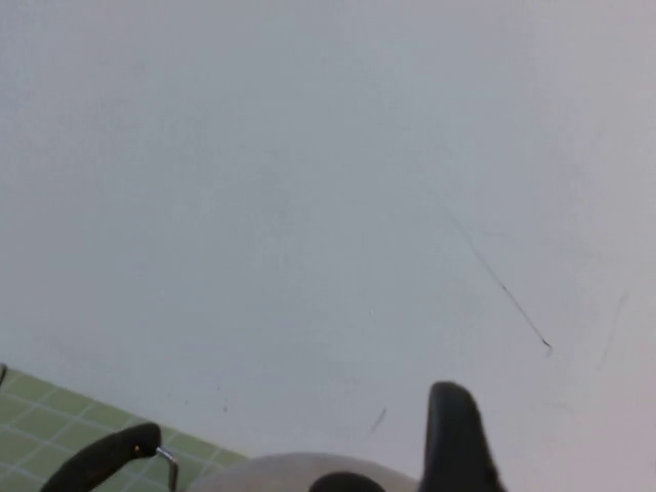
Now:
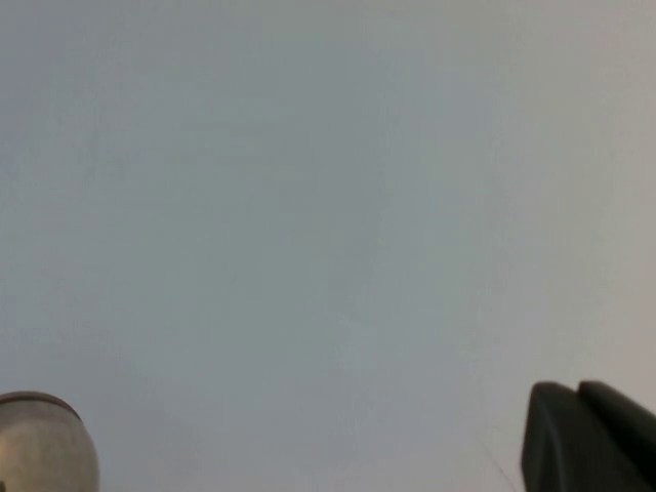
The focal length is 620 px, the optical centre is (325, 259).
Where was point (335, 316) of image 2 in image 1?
[281, 93]
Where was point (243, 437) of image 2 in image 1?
[180, 259]
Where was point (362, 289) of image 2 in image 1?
[315, 51]
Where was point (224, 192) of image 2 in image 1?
out of view
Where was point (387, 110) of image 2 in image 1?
out of view
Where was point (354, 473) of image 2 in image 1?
[320, 291]
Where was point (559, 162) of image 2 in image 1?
out of view
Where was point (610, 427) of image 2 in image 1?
on the gripper
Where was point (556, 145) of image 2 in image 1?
out of view
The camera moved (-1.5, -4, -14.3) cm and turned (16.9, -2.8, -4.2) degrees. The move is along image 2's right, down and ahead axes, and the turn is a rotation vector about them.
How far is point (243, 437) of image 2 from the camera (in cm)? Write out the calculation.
In image 1: (180, 259)
Lens distortion: small
Corrected for the turn = (180, 259) rotated by (-16.9, 2.8, 4.2) degrees = (200, 436)
Shift in x = 200 - 243 = -43 px
Pixels from centre = 200 - 325 = -125 px
Depth = (focal length * move right - pixels from centre * move ahead) / shift = (620 * (-1.5) - (-125) * (-14.3)) / (-43) = (-930 - 1787.5) / (-43) = -2717.5 / (-43) = 63.2 cm
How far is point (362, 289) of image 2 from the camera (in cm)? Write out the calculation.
In image 1: (315, 51)
Lens distortion: small
Corrected for the turn = (315, 51) rotated by (-16.9, 2.8, 4.2) degrees = (353, 242)
Shift in y = 242 - 289 = -47 px
Pixels from centre = 242 - 259 = -17 px
Depth = (focal length * move down - pixels from centre * move ahead) / shift = (620 * (-4) - (-17) * (-14.3)) / (-47) = (-2480 - 243.1) / (-47) = -2723.1 / (-47) = 57.9 cm
